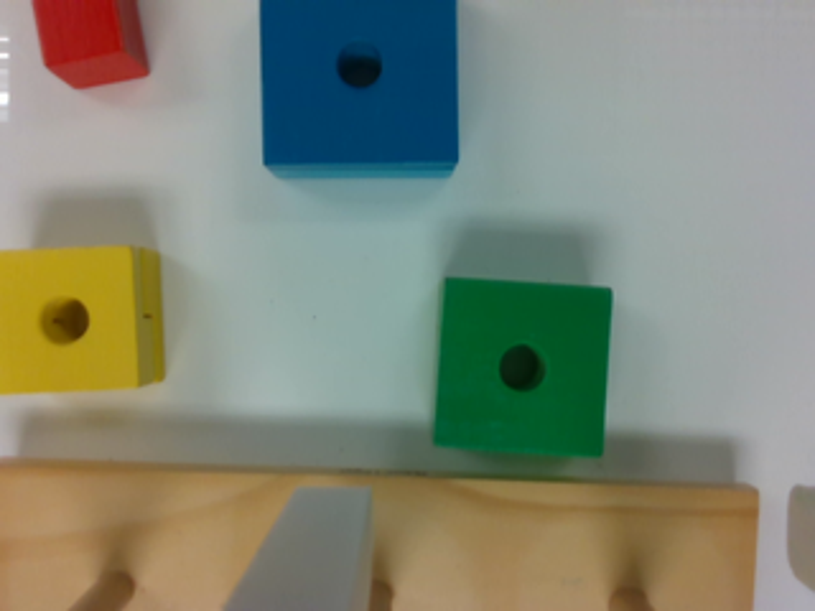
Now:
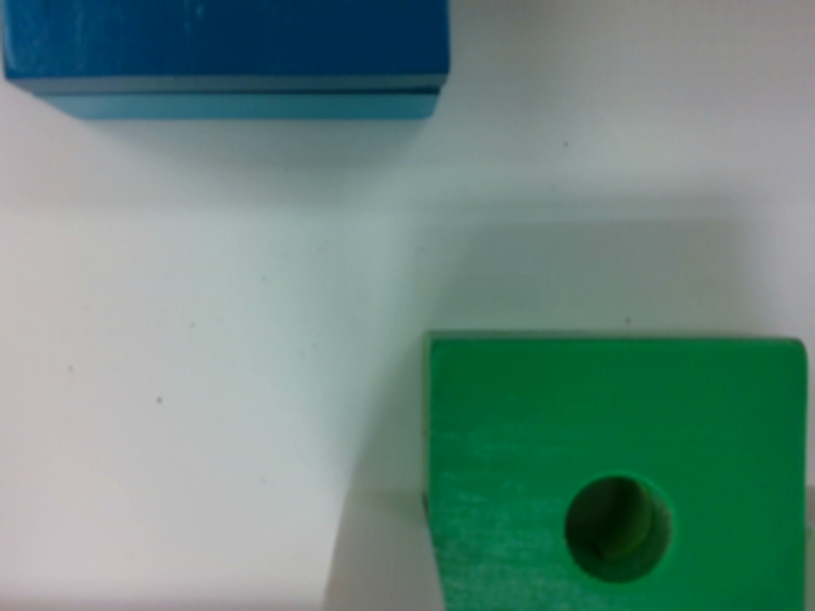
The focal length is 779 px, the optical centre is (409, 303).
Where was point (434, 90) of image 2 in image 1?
[451, 167]
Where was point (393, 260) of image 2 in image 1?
[428, 247]
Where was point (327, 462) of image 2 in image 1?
[390, 344]
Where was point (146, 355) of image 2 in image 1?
[306, 286]
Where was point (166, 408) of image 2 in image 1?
[314, 313]
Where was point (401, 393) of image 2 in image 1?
[428, 312]
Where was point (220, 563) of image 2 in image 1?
[336, 390]
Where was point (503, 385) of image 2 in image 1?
[475, 301]
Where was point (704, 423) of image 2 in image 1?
[563, 322]
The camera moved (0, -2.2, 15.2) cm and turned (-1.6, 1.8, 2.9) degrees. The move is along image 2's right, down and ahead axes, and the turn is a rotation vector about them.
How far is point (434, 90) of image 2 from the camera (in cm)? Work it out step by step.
Match in image 1: (451, 167)
Lens distortion: small
Without the rotation = (451, 167) rotated by (1.6, -1.8, -2.9) degrees = (419, 143)
Disparity in y = 143 - 90 = 53 px
Pixels from centre = 143 - 303 = -160 px
Depth = (focal length * move down - pixels from centre * move ahead) / disparity = (779 * (-2.2) - (-160) * 15.2) / 53 = (-1713.8 - (-2432)) / 53 = 718.2 / 53 = 13.6 cm
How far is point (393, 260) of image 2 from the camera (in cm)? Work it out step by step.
Match in image 1: (428, 247)
Lens distortion: small
Without the rotation = (428, 247) rotated by (1.6, -1.8, -2.9) degrees = (400, 225)
Disparity in y = 225 - 260 = -35 px
Pixels from centre = 225 - 303 = -78 px
Depth = (focal length * move down - pixels from centre * move ahead) / disparity = (779 * (-2.2) - (-78) * 15.2) / (-35) = (-1713.8 - (-1185.6)) / (-35) = -528.2 / (-35) = 15.1 cm
